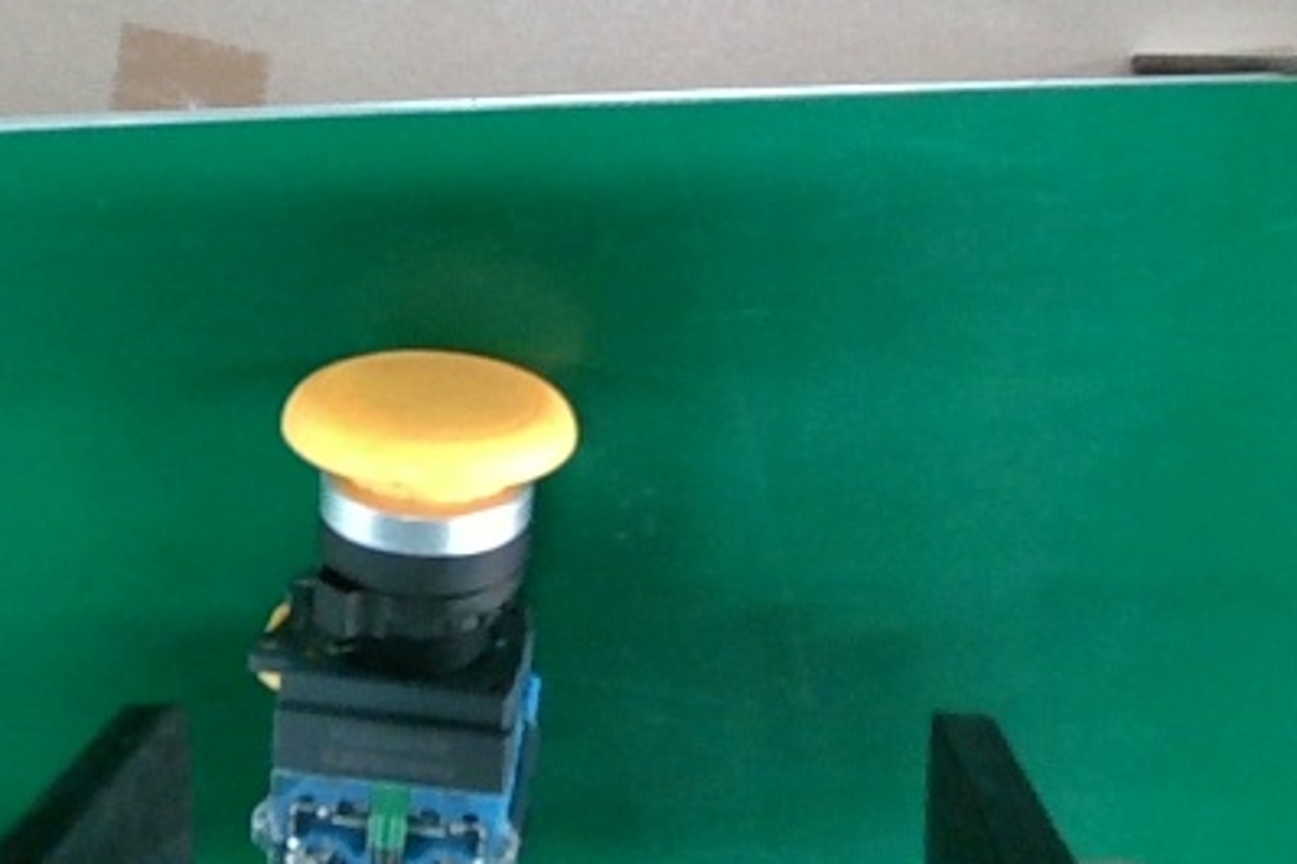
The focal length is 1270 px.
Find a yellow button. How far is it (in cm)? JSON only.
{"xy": [425, 428], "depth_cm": 16.1}
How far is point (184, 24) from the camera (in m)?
0.244
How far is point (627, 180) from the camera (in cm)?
18.1
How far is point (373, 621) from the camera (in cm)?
15.6
